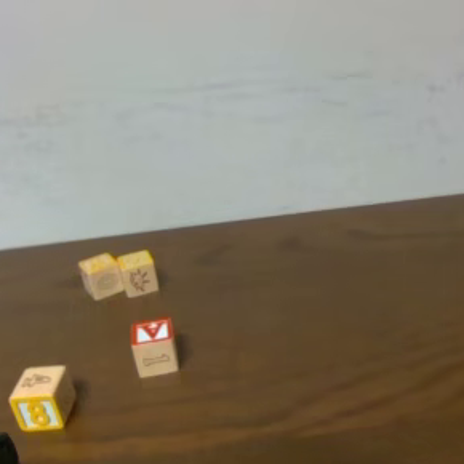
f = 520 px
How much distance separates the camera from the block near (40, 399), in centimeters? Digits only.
33.3
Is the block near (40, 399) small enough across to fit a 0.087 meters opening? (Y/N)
Y
